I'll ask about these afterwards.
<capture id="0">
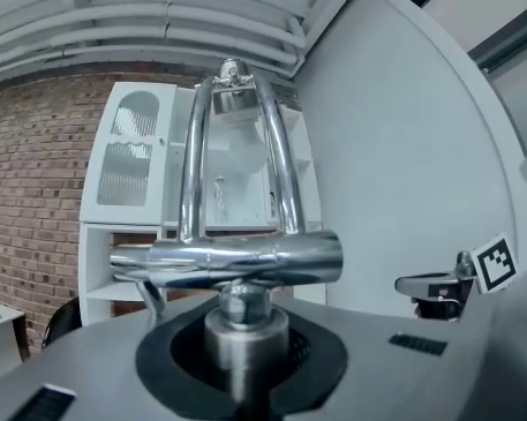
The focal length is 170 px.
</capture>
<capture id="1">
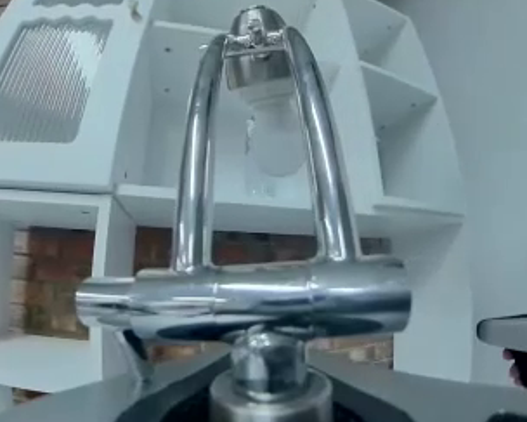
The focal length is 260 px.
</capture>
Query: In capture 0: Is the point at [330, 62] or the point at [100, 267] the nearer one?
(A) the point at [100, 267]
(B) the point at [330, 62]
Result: A
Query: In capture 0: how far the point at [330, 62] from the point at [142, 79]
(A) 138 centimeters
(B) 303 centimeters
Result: A
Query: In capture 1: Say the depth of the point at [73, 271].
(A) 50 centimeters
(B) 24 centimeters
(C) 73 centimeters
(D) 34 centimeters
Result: A
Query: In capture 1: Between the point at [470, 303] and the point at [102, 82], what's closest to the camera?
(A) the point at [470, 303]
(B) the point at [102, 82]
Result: B
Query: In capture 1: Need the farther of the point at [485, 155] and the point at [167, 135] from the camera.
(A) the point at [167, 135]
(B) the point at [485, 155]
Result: B
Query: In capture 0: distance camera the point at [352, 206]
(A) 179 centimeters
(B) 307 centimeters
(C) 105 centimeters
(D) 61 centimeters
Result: C
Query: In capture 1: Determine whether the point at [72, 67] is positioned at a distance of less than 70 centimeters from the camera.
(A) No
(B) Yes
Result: B
